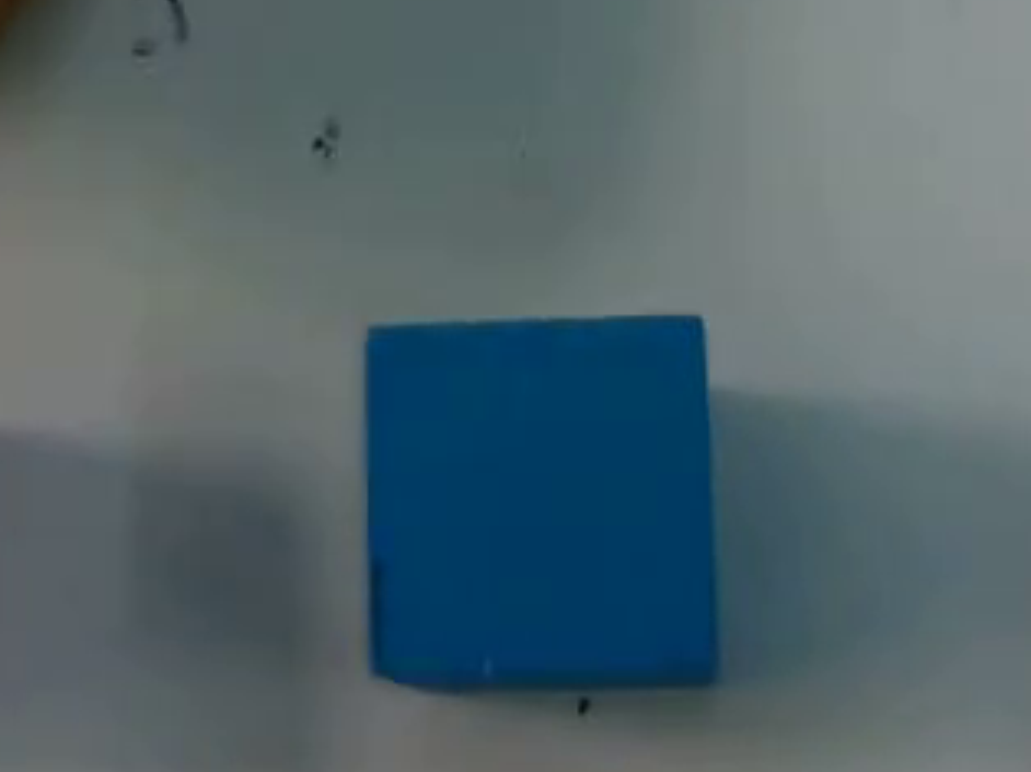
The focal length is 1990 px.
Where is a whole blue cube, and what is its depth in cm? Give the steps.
Pixel: (540, 451)
Opposite edges: (536, 325), (545, 686)
Size in pixels = √((545 - 536)² + (686 - 325)²) = 361 px
True size ≈ 5.2 cm
Depth = focal length · true size / size in pixels = 1990 · 5.2 / 361 = 28.7 cm
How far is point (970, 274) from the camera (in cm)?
33.4
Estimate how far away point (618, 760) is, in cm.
32.4
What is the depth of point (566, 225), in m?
0.34
